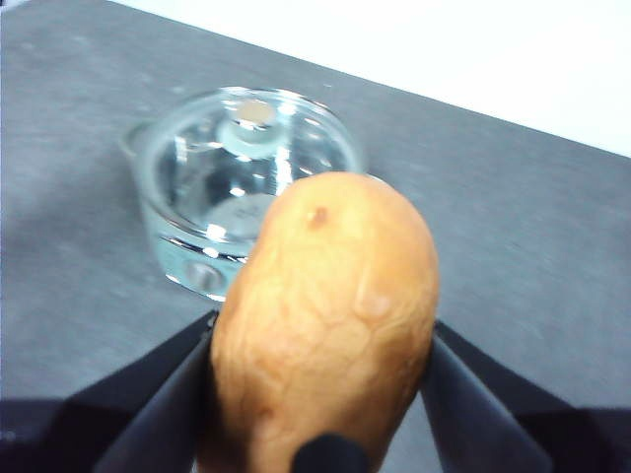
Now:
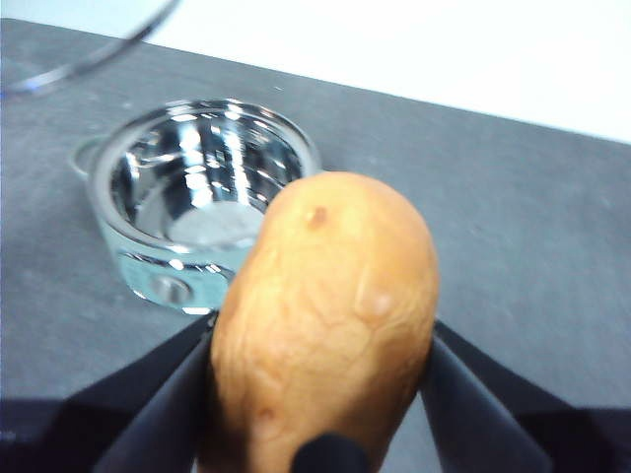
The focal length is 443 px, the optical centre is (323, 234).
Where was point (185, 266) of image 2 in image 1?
[219, 255]
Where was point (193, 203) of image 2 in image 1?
[233, 193]
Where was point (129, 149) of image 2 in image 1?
[180, 133]
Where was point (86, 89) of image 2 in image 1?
[139, 70]
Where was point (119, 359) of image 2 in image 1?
[146, 339]
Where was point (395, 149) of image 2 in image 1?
[440, 157]
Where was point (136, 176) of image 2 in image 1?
[183, 161]
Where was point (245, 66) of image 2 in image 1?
[295, 61]
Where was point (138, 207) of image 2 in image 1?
[180, 191]
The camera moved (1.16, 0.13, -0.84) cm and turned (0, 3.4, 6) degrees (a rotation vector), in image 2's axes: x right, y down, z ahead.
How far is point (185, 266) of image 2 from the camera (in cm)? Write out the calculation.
Match in image 1: (219, 255)
Lens distortion: small
Corrected for the turn = (219, 255) rotated by (0, -3.4, -6) degrees = (194, 268)
Parallax in x = 194 − 185 = 9 px, too small to triangulate
Depth by eye ≈ 41.6 cm
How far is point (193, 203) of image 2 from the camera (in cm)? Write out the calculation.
Match in image 1: (233, 193)
Lens distortion: small
Corrected for the turn = (233, 193) rotated by (0, -3.4, -6) degrees = (201, 204)
Parallax in x = 201 − 193 = 8 px, too small to triangulate
Depth by eye ≈ 59.5 cm
